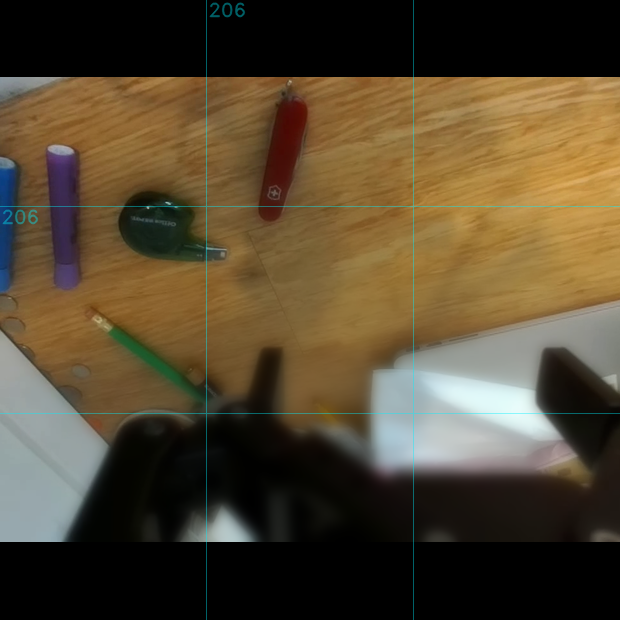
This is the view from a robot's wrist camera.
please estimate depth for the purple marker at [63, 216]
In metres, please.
Approx. 0.36m.
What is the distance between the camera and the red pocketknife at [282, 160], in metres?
Approx. 0.32m.
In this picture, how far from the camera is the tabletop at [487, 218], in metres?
Approx. 0.36m.
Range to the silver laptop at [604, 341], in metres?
Approx. 0.41m.
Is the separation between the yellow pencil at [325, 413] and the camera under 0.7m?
Yes.
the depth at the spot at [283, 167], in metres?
Approx. 0.32m.
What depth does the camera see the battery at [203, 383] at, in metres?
Approx. 0.47m.
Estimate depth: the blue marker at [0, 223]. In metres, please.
Approx. 0.37m.
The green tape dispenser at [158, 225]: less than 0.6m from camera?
Yes.
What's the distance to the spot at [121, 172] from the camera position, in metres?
Approx. 0.35m.
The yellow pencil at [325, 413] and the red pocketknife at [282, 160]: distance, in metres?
Approx. 0.27m.
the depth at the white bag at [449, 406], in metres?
Approx. 0.44m.
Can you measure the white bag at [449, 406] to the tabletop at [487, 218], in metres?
Approx. 0.18m.
